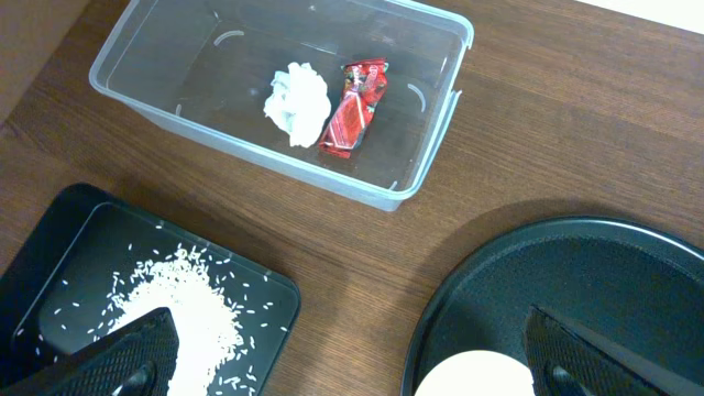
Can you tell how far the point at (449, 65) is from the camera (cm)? 34.9 cm
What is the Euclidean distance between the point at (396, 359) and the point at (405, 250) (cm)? 10.4 cm
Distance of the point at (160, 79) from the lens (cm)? 39.4 cm
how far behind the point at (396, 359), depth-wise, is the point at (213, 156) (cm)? 6.5 cm
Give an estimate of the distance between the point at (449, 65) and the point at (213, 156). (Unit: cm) 27.1 cm
